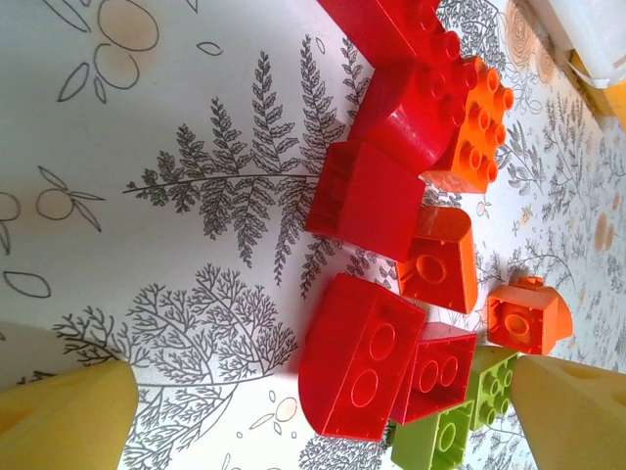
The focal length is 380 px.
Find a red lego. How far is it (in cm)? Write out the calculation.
Position in the image: (362, 367)
Endpoints: (328, 435), (383, 286)
Size in pixels = √((383 − 328)² + (435 − 286)²) = 159 px
Real size ≈ 4.7 cm
Distance = focal length × real size / size in pixels = 380 × 4.7 / 159 = 11.2 cm
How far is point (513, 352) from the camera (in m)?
0.21
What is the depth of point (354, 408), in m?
0.12
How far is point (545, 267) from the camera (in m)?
0.28
